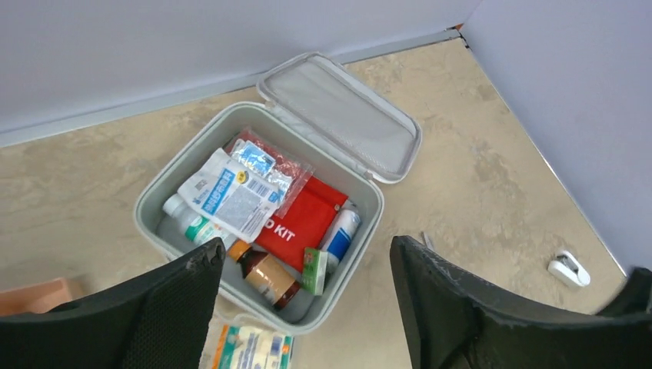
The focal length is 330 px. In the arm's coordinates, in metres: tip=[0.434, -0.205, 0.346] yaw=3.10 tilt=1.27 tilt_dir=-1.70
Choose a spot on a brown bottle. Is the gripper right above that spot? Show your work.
Brown bottle: pixel (265, 274)
Spot straight below the gripper: (263, 303)
Error right in the image ≈ -0.001 m
Error up in the image ≈ 0.032 m
Image right, in the arm's axes = (cos(yaw), sin(yaw)) = (cos(3.10), sin(3.10)) = (-0.999, 0.042)
Image up, in the arm's axes = (-sin(yaw), cos(yaw)) = (-0.042, -0.999)
Move = error right × image right + error up × image up = -0.001 × (-0.999, 0.042) + 0.032 × (-0.042, -0.999) = (0.000, -0.032) m
Goal = tip + move = (0.434, -0.205) + (0.000, -0.032) = (0.434, -0.237) m
Length of the move = √(0.000² + (-0.032)²) = 0.032 m
Lined up (within 0.02 m)? 0.032 ≥ 0.02, so no
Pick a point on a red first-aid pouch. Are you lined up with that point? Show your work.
Red first-aid pouch: pixel (293, 232)
Spot straight below the gripper: (263, 303)
Error right in the image ≈ 0.034 m
Error up in the image ≈ 0.095 m
Image right, in the arm's axes = (cos(yaw), sin(yaw)) = (cos(3.10), sin(3.10)) = (-0.999, 0.042)
Image up, in the arm's axes = (-sin(yaw), cos(yaw)) = (-0.042, -0.999)
Move = error right × image right + error up × image up = 0.034 × (-0.999, 0.042) + 0.095 × (-0.042, -0.999) = (-0.038, -0.093) m
Goal = tip + move = (0.434, -0.205) + (-0.038, -0.093) = (0.396, -0.298) m
Length of the move = √((-0.038)² + (-0.093)²) = 0.100 m
Lined up (within 0.02 m)? 0.100 ≥ 0.02, so no
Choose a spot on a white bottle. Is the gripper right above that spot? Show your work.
White bottle: pixel (200, 231)
Spot straight below the gripper: (263, 303)
Error right in the image ≈ -0.084 m
Error up in the image ≈ 0.081 m
Image right, in the arm's axes = (cos(yaw), sin(yaw)) = (cos(3.10), sin(3.10)) = (-0.999, 0.042)
Image up, in the arm's axes = (-sin(yaw), cos(yaw)) = (-0.042, -0.999)
Move = error right × image right + error up × image up = -0.084 × (-0.999, 0.042) + 0.081 × (-0.042, -0.999) = (0.081, -0.084) m
Goal = tip + move = (0.434, -0.205) + (0.081, -0.084) = (0.515, -0.289) m
Length of the move = √(0.081² + (-0.084)²) = 0.117 m
Lined up (within 0.02 m)? 0.117 ≥ 0.02, so no
